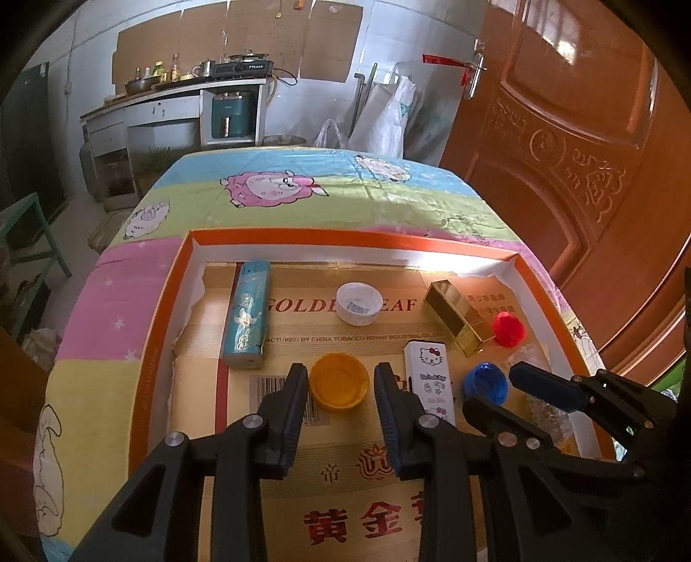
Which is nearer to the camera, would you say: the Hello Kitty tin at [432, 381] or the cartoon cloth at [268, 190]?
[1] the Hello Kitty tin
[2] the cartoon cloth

1

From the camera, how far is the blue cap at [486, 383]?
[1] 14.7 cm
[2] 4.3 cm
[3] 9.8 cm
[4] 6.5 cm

1

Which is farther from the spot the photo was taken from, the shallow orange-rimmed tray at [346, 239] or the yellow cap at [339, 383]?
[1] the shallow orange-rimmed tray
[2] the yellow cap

1

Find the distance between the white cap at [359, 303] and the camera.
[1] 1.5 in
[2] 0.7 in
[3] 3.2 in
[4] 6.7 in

4

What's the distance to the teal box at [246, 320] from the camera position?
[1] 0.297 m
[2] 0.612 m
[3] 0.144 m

3

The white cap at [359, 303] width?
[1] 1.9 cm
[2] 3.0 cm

2

